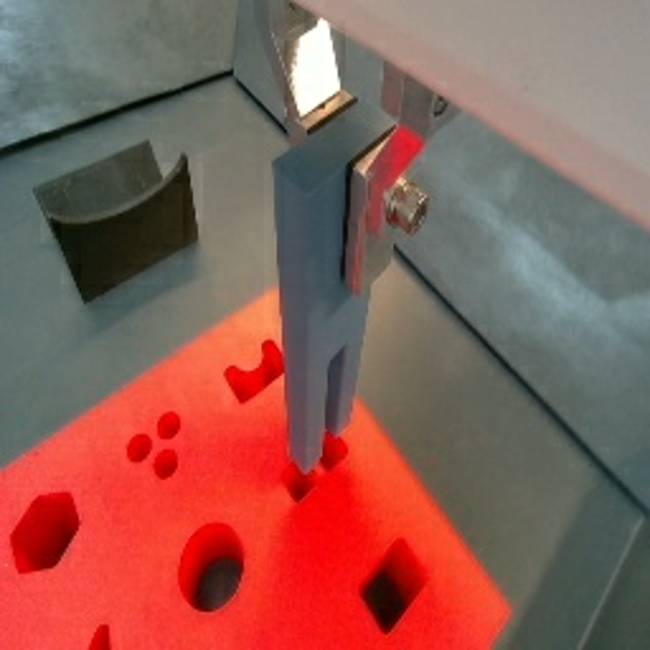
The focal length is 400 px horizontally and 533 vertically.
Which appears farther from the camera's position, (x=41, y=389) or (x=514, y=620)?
(x=41, y=389)

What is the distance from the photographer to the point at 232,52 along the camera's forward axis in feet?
1.972

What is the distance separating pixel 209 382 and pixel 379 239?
179mm

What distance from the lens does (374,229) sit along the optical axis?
13.2 centimetres

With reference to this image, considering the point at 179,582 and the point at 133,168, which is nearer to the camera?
the point at 179,582

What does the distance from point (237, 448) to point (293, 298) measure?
13.3cm

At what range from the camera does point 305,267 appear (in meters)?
0.137

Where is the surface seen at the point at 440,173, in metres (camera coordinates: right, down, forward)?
(0.128, -0.120, 0.412)

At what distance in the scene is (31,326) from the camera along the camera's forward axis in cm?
35.2

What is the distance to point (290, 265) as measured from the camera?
14.0cm

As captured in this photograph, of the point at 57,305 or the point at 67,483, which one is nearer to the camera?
the point at 67,483

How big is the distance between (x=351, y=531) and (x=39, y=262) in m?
0.363

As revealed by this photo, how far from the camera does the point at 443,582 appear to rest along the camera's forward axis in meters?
0.224

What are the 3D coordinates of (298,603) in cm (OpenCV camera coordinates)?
(-1.0, 11.2, 21.4)

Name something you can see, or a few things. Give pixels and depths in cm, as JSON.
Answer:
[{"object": "board", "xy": [153, 547], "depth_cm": 22.2}]

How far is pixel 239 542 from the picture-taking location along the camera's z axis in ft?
0.761

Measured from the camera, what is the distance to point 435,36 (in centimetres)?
7.2

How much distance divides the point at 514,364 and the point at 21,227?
0.503 meters
